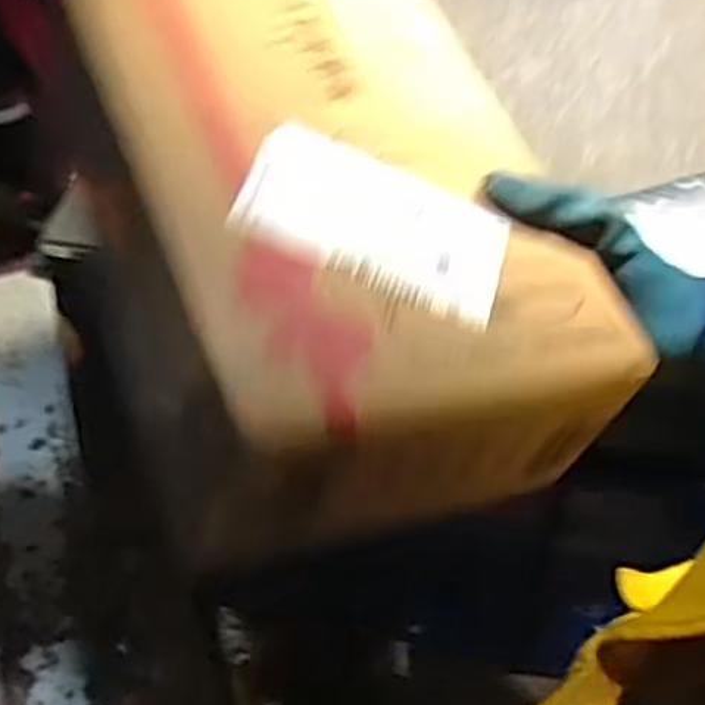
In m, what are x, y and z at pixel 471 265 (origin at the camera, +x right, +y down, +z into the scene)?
(0.064, -0.047, 0.523)

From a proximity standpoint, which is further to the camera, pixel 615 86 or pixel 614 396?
pixel 615 86

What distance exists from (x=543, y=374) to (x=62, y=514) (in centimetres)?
35.0

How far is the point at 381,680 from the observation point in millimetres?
1426

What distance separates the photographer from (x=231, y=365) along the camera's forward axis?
0.407 metres

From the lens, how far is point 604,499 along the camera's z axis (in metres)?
0.867

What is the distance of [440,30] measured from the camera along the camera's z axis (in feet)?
1.996

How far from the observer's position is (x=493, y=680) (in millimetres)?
1422

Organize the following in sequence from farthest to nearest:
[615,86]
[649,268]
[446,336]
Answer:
[615,86]
[649,268]
[446,336]

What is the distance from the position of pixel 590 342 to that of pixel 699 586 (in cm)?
15.9

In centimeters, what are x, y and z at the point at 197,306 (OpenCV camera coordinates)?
(-6.4, -2.0, 41.1)

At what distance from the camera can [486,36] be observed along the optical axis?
900mm

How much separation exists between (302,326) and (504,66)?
53.5 centimetres

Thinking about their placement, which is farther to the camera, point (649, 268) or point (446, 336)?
point (649, 268)

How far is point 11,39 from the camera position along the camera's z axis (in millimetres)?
1391

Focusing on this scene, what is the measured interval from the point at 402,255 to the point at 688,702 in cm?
27.3

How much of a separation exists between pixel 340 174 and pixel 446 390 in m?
0.135

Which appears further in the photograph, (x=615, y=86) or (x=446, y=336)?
(x=615, y=86)

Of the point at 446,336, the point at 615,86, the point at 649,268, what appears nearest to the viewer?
the point at 446,336

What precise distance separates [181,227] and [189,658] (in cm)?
111.7

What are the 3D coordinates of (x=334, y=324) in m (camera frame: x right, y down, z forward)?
(-0.007, -0.013, 0.428)

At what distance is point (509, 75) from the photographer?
858mm

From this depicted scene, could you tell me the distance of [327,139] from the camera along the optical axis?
496mm
